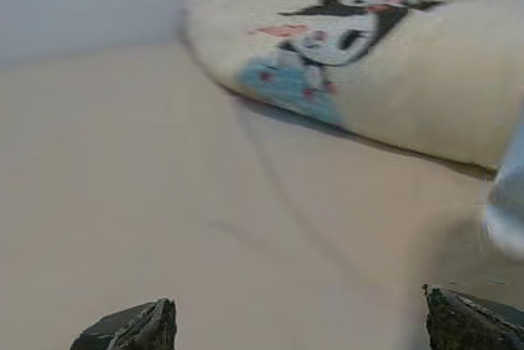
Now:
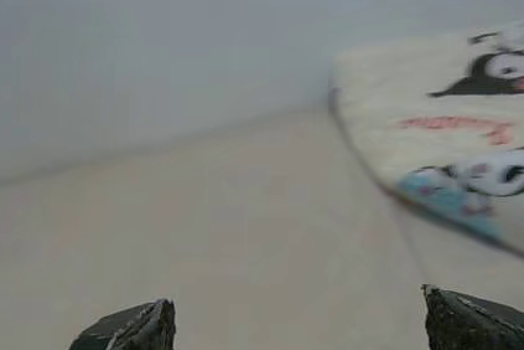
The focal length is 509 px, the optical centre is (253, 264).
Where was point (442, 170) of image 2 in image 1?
[281, 47]
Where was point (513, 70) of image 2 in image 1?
[364, 1]
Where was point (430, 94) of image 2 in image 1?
[280, 14]
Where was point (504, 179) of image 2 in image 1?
[342, 45]
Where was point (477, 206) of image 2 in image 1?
[318, 84]
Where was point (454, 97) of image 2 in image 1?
[304, 16]
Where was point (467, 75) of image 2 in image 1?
[319, 3]
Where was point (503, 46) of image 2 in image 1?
out of view
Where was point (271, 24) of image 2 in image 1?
out of view
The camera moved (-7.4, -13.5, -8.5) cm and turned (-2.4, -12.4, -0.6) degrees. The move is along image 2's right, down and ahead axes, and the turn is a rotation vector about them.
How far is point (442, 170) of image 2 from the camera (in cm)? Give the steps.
Match in image 1: (281, 47)
Lens distortion: small
With the camera's turn undone = (281, 47) rotated by (2.4, 12.4, 0.6) degrees = (399, 13)
Shift in y = 13 - 170 = -157 px
Pixels from centre = 13 - 264 = -251 px
Depth = (focal length · move down - pixels from centre · move ahead) / shift = (509 · (-13.5) - (-251) · (-8.5)) / (-157) = (-6871.5 - 2133.5) / (-157) = -9005 / (-157) = 57.4 cm
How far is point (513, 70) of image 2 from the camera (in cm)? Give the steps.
Match in image 1: (364, 1)
Lens distortion: small
With the camera's turn undone = (364, 1) rotated by (2.4, 12.4, 0.6) degrees = (495, -47)
Shift in y = -47 - 70 = -117 px
Pixels from centre = -47 - 264 = -311 px
Depth = (focal length · move down - pixels from centre · move ahead) / shift = (509 · (-13.5) - (-311) · (-8.5)) / (-117) = (-6871.5 - 2643.5) / (-117) = -9515 / (-117) = 81.3 cm
